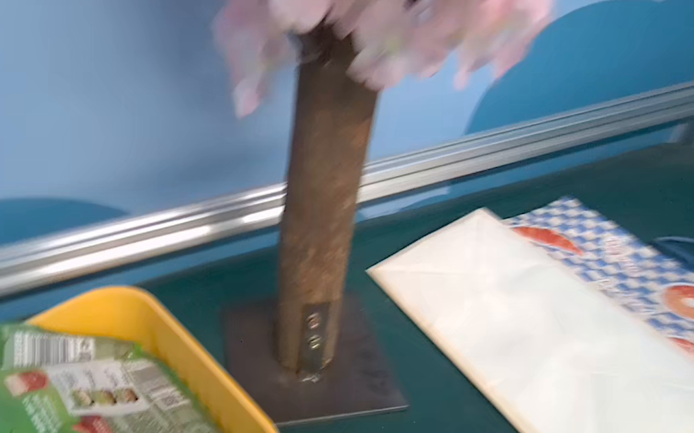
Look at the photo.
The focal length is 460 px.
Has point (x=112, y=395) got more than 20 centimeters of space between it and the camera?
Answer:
yes
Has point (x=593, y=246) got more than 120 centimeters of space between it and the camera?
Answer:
no
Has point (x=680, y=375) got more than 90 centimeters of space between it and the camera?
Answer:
no
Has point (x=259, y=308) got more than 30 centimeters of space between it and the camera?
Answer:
yes
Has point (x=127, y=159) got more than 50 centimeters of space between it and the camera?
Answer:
no
